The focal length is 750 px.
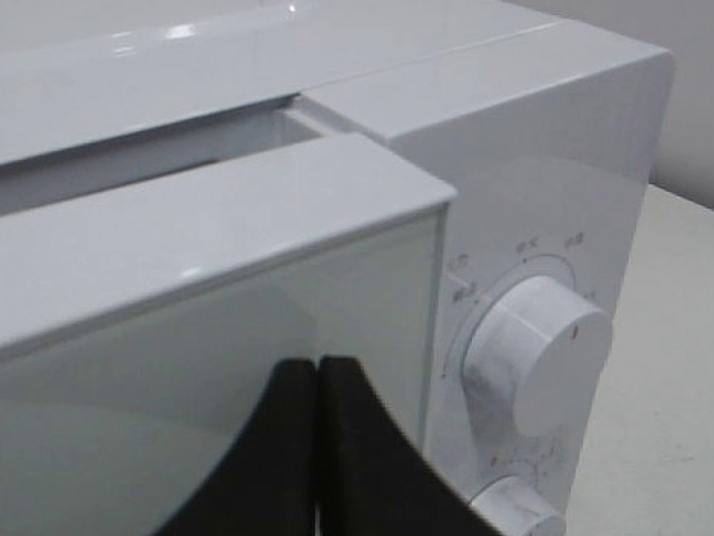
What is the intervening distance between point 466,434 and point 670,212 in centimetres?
51.2

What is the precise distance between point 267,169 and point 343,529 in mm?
70

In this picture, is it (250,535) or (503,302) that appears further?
(503,302)

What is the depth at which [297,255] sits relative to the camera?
4.49 inches

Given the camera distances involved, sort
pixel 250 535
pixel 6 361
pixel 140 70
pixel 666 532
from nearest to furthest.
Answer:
pixel 250 535 → pixel 6 361 → pixel 140 70 → pixel 666 532

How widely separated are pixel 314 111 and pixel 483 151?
0.038m

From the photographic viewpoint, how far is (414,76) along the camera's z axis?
16.9 cm

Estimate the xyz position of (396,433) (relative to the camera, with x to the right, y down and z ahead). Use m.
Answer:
(0.005, 0.020, 0.094)

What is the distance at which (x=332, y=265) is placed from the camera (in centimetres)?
12.0

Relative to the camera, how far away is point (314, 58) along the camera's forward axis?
0.583 feet

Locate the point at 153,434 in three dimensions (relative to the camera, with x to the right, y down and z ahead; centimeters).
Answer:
(-3.0, 2.5, 11.3)

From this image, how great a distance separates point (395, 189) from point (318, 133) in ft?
0.101

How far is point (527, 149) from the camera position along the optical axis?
17.2 cm

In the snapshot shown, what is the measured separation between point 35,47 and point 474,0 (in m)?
0.126

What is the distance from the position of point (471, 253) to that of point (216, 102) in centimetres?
6.8

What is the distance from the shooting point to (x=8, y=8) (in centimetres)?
20.8

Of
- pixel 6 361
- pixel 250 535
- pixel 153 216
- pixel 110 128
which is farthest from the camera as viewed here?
pixel 110 128

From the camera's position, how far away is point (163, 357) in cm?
10.8

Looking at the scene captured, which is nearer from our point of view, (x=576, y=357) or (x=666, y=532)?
(x=576, y=357)

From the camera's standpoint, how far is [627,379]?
1.588 feet

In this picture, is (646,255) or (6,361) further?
(646,255)

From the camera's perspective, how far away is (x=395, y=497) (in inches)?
3.17

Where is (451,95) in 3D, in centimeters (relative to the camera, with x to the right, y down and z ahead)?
(2.0, -3.7, 16.0)
